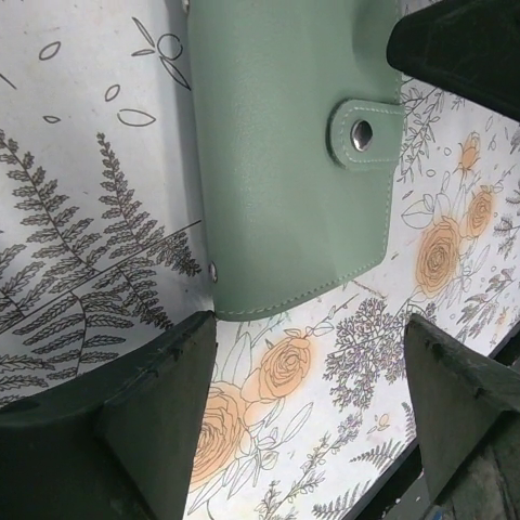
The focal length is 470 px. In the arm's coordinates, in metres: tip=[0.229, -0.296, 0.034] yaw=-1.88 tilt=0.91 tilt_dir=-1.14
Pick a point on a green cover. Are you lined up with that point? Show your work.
Green cover: pixel (293, 75)
Going straight down, the gripper lands at: (289, 316)
Offset right in the image ≈ -0.002 m
Offset up in the image ≈ 0.074 m
Image right, in the arm's axes = (cos(yaw), sin(yaw)) = (cos(-1.88), sin(-1.88)) = (-0.304, -0.953)
Image up, in the arm's axes = (-sin(yaw), cos(yaw)) = (0.953, -0.304)
Move = offset right × image right + offset up × image up = -0.002 × (-0.304, -0.953) + 0.074 × (0.953, -0.304) = (0.071, -0.021) m
New position = tip + move = (0.229, -0.296) + (0.071, -0.021) = (0.300, -0.317) m
Distance to move = √(0.071² + (-0.021)²) = 0.074 m
Lined up (within 0.02 m)? 0.074 ≥ 0.02, so no
